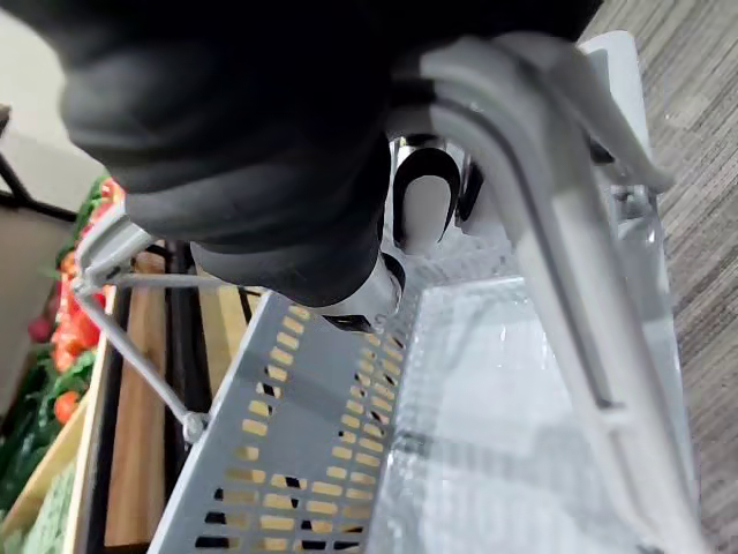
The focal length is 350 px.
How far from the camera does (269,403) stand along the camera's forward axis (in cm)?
26.4

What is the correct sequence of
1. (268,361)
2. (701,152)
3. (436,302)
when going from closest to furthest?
1. (268,361)
2. (436,302)
3. (701,152)

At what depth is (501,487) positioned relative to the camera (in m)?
0.267

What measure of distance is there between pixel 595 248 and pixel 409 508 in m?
0.308

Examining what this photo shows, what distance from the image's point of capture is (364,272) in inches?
3.47

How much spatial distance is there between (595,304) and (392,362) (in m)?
0.283

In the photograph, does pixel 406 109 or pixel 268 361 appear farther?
pixel 268 361

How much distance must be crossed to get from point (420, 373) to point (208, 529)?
0.709 feet

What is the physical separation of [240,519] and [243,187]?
0.826ft

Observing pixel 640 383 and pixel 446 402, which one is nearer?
pixel 640 383

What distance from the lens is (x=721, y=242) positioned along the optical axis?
50.8 cm

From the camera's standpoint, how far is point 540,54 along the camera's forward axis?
55 millimetres

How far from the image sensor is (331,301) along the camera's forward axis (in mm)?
95

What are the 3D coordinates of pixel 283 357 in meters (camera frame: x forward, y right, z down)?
(0.278, -0.061, 0.053)

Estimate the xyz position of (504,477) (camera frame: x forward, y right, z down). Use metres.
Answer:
(0.268, 0.112, 0.144)

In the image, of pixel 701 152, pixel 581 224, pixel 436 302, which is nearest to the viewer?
pixel 581 224

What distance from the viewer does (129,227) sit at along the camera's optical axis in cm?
18.9

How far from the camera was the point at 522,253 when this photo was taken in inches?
2.68

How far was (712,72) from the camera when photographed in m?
0.599

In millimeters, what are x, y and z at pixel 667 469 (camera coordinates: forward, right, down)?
(63, 57, 33)

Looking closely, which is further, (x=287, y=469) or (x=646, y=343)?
(x=287, y=469)

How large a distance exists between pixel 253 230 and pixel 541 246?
0.053 meters

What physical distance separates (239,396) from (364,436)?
0.130 m
